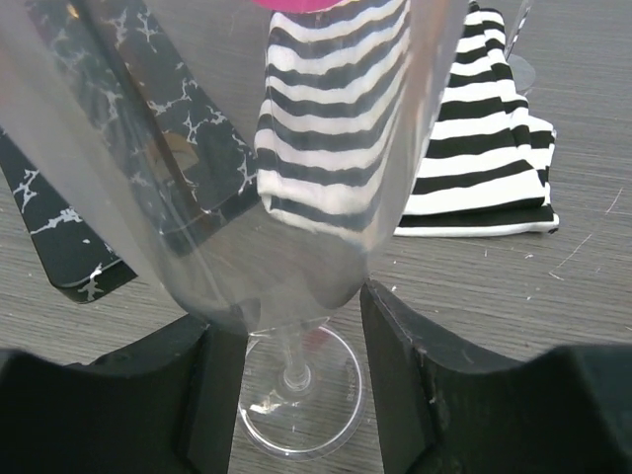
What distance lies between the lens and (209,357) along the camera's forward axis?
89 millimetres

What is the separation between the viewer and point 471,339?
0.205 meters

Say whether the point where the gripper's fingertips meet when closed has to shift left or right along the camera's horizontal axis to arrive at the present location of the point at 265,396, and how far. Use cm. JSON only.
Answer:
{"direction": "left", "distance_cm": 2.0}

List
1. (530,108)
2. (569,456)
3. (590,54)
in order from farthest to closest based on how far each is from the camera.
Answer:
(590,54) → (530,108) → (569,456)

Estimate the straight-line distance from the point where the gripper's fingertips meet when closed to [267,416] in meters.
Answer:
0.078

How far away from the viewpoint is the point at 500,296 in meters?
0.218

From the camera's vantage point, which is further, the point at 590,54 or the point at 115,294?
the point at 590,54

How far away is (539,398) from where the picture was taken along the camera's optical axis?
4.0cm

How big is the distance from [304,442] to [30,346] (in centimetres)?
15.7

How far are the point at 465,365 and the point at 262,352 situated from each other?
0.150m

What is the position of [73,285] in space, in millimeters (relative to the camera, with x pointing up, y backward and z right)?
(-24, -209, -129)

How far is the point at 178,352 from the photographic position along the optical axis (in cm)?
7.9

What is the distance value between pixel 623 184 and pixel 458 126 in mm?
116

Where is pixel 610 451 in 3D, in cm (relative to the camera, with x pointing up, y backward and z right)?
(-1.7, -3.2, 2.5)

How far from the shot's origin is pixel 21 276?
0.233m

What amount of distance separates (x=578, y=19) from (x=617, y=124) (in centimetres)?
16.1

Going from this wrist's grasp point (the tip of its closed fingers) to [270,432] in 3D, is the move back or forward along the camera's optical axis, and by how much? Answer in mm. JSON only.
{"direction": "forward", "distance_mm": 33}

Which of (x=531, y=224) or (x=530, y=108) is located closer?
(x=531, y=224)

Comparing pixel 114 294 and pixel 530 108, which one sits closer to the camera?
pixel 114 294

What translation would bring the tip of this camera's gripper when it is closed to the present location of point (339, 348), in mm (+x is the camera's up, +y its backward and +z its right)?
(-38, -55, 17)

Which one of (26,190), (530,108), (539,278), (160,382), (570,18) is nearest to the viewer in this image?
(160,382)

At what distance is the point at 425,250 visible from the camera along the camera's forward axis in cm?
23.6

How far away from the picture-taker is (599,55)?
1.132ft

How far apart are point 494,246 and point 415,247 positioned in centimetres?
4.8

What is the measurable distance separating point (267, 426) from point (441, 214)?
0.505 ft

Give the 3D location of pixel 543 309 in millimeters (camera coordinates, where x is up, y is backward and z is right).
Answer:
(-38, -212, 129)

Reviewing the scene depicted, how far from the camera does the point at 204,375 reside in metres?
0.085
